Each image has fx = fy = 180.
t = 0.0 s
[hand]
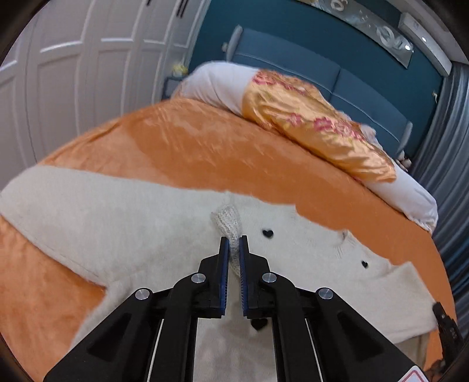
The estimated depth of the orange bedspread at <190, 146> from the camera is 41.1 centimeters.
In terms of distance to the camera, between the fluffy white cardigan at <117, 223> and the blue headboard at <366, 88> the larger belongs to the blue headboard.
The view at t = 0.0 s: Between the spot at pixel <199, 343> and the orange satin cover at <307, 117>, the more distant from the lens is the orange satin cover at <307, 117>.
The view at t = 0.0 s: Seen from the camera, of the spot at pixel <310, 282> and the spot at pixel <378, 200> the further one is the spot at pixel <378, 200>.
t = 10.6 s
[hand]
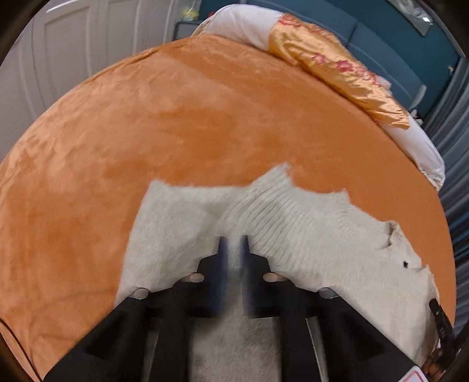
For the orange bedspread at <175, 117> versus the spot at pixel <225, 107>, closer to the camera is the orange bedspread at <175, 117>.
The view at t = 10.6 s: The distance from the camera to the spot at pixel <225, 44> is 50.8 centimeters.
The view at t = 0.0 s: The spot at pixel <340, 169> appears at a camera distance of 67.1 centimeters.
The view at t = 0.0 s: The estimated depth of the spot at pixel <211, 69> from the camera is 66.8 centimeters.
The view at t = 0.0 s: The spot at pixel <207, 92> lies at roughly 69.8 centimeters from the camera.
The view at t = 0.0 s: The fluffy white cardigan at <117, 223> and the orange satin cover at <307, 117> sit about 71.7 centimeters from each other.
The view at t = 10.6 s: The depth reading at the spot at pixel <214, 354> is 8.5 centimeters.
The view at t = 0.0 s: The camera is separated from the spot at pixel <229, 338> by 14.9 centimeters.
